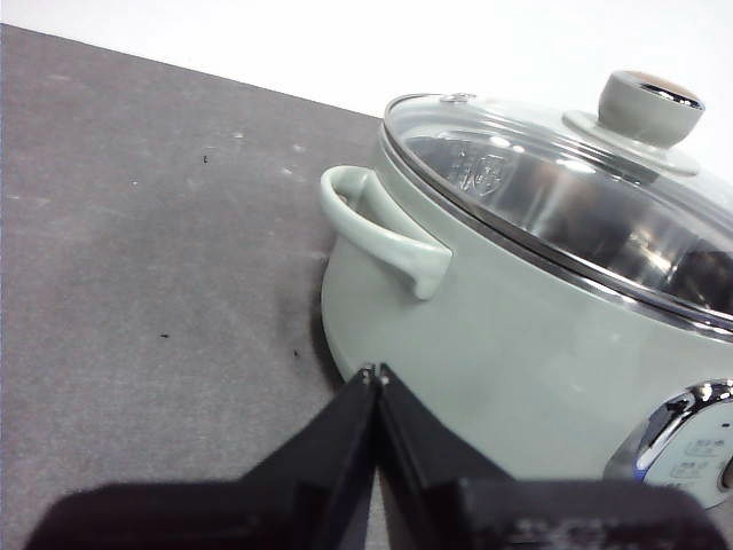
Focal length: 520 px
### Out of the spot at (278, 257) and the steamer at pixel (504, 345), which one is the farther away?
the spot at (278, 257)

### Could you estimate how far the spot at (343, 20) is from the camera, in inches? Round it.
28 inches

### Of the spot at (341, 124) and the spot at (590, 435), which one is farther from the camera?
the spot at (341, 124)

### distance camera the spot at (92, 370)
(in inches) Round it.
10 inches

